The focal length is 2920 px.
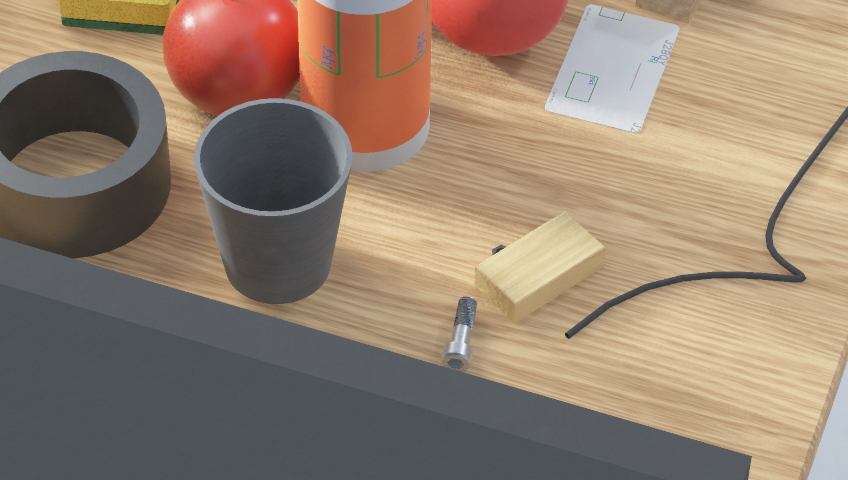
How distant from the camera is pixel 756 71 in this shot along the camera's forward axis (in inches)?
63.21

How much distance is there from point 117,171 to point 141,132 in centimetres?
2.9

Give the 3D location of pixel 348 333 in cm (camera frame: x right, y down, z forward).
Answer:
(-3.8, 4.7, 148.3)

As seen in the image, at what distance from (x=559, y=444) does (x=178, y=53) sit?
22.61 inches

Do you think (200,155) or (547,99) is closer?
(200,155)

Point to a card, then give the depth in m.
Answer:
[612, 68], 1.605 m

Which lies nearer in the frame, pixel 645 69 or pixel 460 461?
pixel 460 461

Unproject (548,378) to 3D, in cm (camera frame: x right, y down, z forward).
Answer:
(6.2, 7.0, 146.6)

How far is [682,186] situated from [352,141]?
6.96 inches

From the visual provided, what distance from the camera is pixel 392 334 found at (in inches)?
58.39

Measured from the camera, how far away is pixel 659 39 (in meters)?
1.620

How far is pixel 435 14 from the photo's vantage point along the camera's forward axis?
1.582 m

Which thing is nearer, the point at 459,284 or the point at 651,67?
the point at 459,284

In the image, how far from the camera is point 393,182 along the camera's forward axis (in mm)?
1550

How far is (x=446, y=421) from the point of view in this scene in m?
1.030

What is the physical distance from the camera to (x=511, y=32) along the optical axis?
1.568 metres

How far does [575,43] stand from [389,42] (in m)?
0.168

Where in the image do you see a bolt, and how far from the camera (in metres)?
(461,337), 1.466 metres

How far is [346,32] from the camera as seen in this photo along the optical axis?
1.476m
